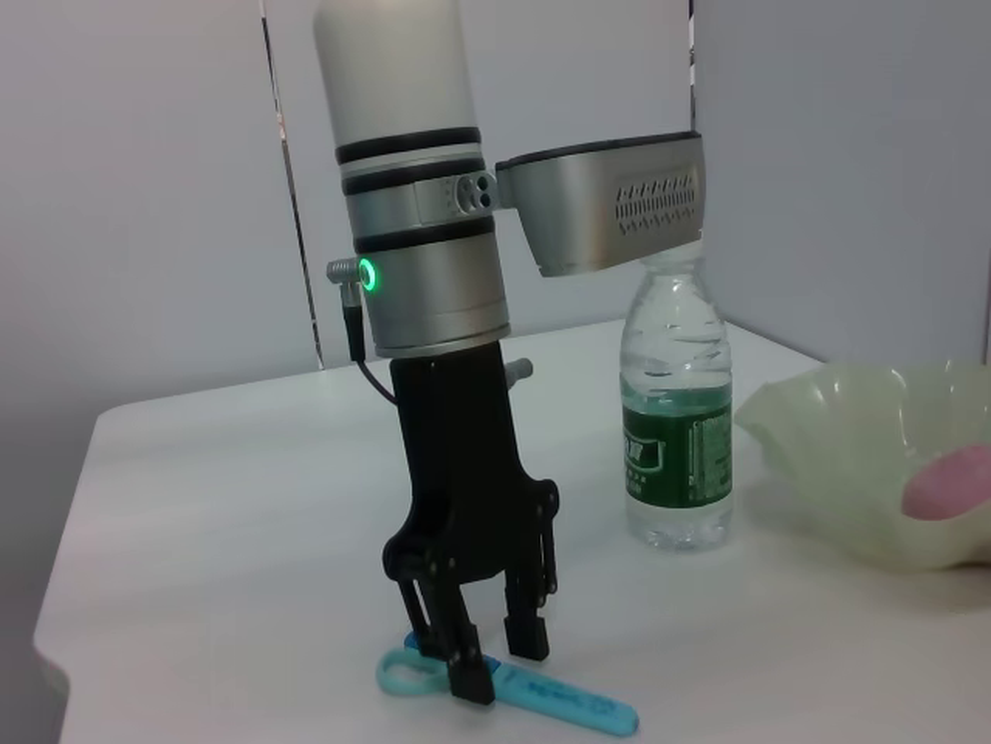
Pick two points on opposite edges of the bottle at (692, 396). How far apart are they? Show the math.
Real span ≈ 5.7 cm
Endpoints: (623, 396), (731, 396)
Span in pixels = 731 - 623 = 108 px
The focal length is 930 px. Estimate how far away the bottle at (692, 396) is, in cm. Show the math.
Depth = focal length * real span / span in pixels = 930 * 5.7 / 108 = 49.1 cm
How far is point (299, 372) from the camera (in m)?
0.918
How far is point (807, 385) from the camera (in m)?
0.605
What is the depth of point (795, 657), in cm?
42.7
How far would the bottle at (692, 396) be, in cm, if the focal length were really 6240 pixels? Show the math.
Depth = focal length * real span / span in pixels = 6240 * 5.7 / 108 = 329.3 cm
